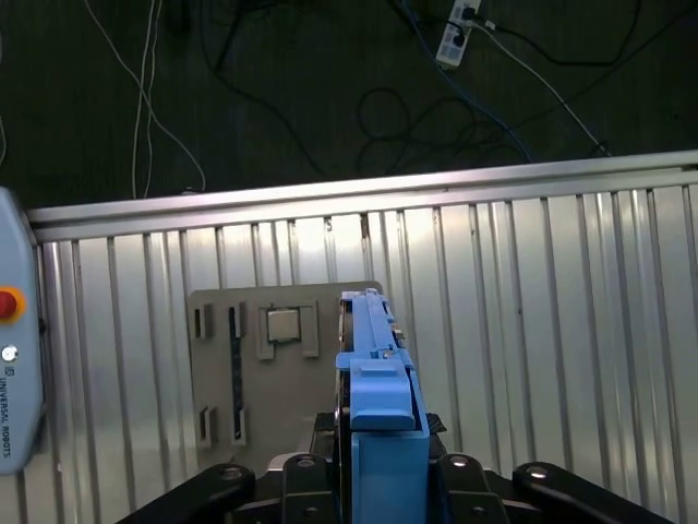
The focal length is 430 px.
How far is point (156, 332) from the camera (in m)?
0.48
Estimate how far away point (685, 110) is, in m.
1.34
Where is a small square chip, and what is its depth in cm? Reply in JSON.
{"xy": [283, 324], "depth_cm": 45.5}
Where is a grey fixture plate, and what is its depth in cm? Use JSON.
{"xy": [219, 377], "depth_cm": 46.1}
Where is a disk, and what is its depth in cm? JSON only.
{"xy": [376, 381], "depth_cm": 12.3}
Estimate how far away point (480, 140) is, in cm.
132.6
